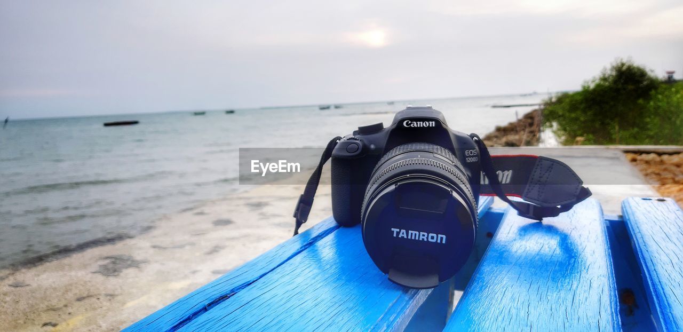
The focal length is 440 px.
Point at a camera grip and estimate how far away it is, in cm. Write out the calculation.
Location: (345, 193)
Edge pixels: (340, 158), (349, 226)
Span in pixels = √((349 - 340)² + (226 - 158)²) = 69 px
Physical span ≈ 6.2 cm
Distance = focal length × physical span / span in pixels = 440 × 6.2 / 69 = 39.5 cm
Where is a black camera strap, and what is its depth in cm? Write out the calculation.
Location: (526, 183)
Edge pixels: (307, 185), (588, 189)
Span in pixels = √((588 - 307)² + (189 - 185)²) = 281 px
Physical span ≈ 26.0 cm
Distance = focal length × physical span / span in pixels = 440 × 26.0 / 281 = 40.7 cm
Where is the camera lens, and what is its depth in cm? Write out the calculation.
Location: (419, 215)
Edge pixels: (418, 143), (421, 287)
Span in pixels = √((421 - 418)² + (287 - 143)²) = 144 px
Physical span ≈ 9.4 cm
Distance = focal length × physical span / span in pixels = 440 × 9.4 / 144 = 28.7 cm
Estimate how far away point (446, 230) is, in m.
0.280
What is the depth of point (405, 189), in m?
0.284
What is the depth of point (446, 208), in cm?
27.7
